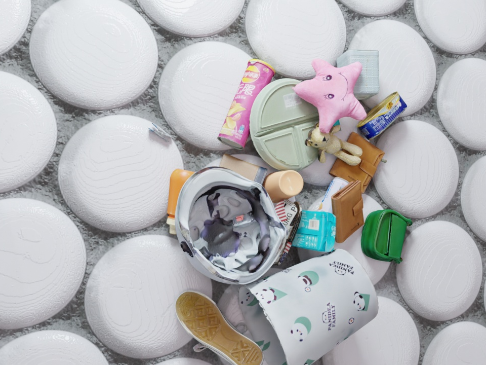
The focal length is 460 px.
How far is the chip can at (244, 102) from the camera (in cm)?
111.8
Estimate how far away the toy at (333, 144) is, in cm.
115.2
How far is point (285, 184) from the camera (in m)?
1.06
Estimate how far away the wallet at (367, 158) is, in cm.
121.5
